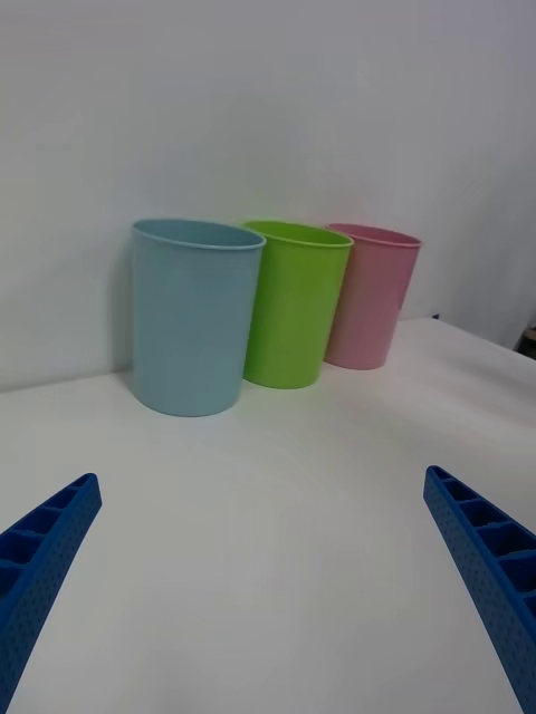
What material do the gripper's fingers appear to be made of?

Apparently blue plastic or rubber

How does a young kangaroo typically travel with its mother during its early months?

A young kangaroo is carried in its mother's pouch.

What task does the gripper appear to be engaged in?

Possibly approaching a row of containers

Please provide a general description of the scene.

Three tapered containers, coloured light blue, green and pink, stand in a row on a white surface against a pale wall. Two blue gripper fingers extend into view from the lower left and lower right, with nothing held between them.

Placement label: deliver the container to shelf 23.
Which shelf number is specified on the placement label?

Shelf 23

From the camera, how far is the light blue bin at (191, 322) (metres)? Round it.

0.49 m

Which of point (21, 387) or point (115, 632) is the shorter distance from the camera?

Point (115, 632)

